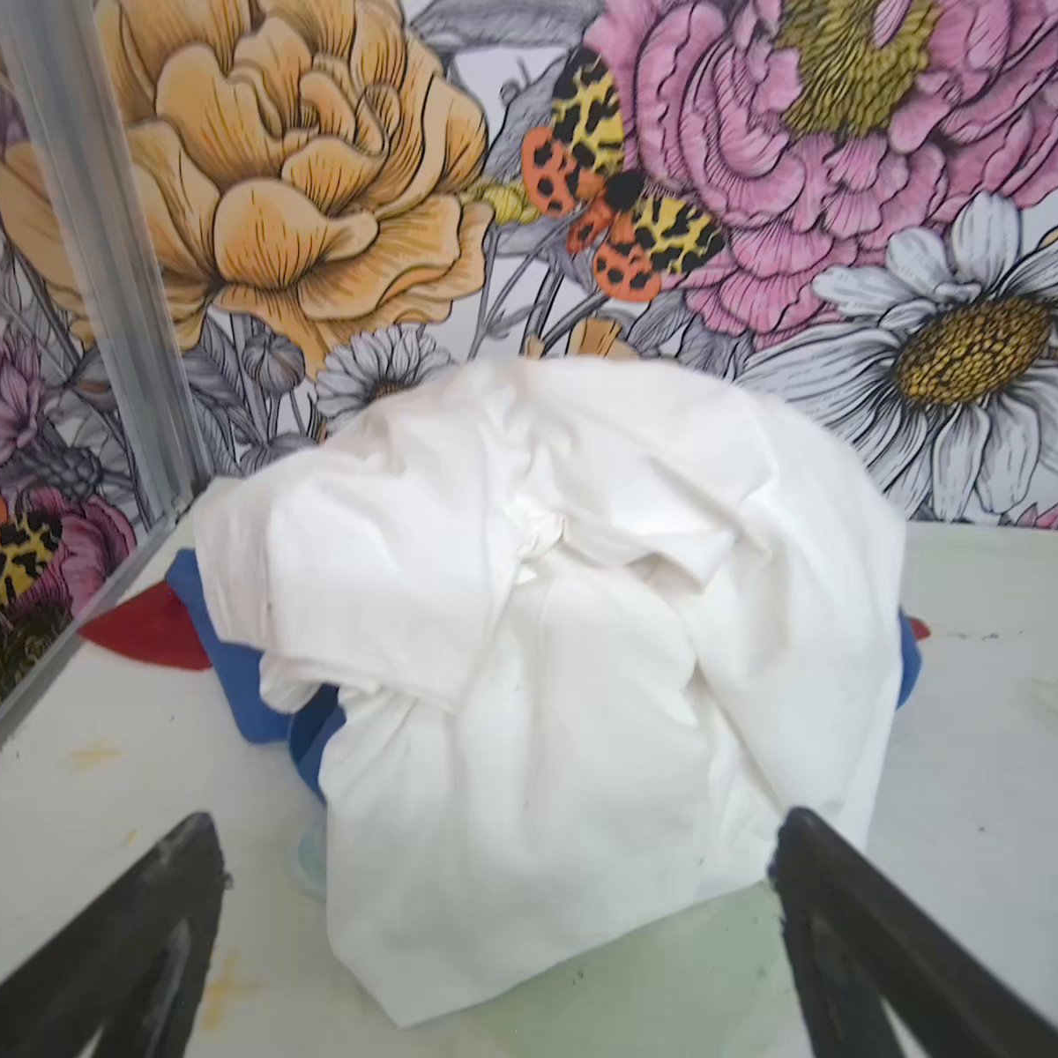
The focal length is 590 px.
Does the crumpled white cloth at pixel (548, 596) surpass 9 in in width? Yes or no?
yes
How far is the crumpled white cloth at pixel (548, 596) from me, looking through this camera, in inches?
10.1 in
